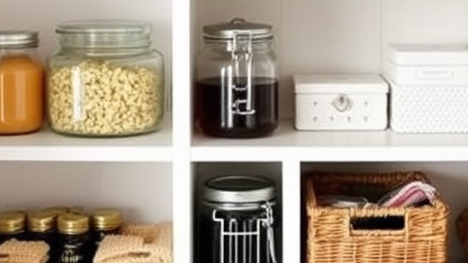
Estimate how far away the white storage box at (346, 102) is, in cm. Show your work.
Edges: (294, 102), (388, 102)
True size ~ 18.9 cm
Size in the image = 388 - 294 = 94 px
Focal length ~ 1320 px
Distance = focal length * true size / size in the image = 1320 * 18.9 / 94 = 265.4 cm
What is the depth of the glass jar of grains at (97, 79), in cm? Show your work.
Edges: (46, 79), (164, 79)
True size ~ 23.2 cm
Size in the image = 164 - 46 = 118 px
Distance = focal length * true size / size in the image = 1320 * 23.2 / 118 = 259.5 cm
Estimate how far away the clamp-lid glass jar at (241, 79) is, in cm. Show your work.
Edges: (236, 19), (236, 138)
True size ~ 23.3 cm
Size in the image = 138 - 19 = 119 px
Distance = focal length * true size / size in the image = 1320 * 23.3 / 119 = 258.5 cm
